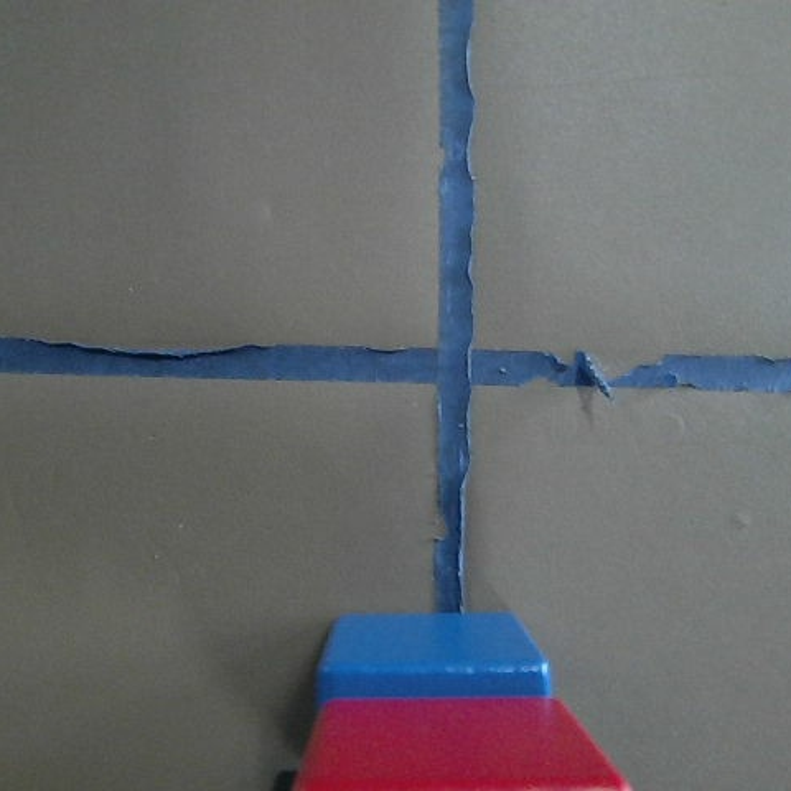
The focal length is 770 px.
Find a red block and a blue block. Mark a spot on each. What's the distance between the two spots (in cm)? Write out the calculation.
Red block: at (419, 742), depth: about 13.6 cm
Blue block: at (442, 655), depth: about 17.1 cm
Difference in the image plane: about 0.8 cm
Depth difference = 17.1 - 13.6 = 3.5 cm
Straight-line distance = sqrt(difference in the image plane^2 + depth difference^2) = sqrt(0.8^2 + 3.5^2) = 3.6 cm
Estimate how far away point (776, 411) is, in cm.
21.5
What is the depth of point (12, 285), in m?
0.213
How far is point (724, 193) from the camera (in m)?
0.218
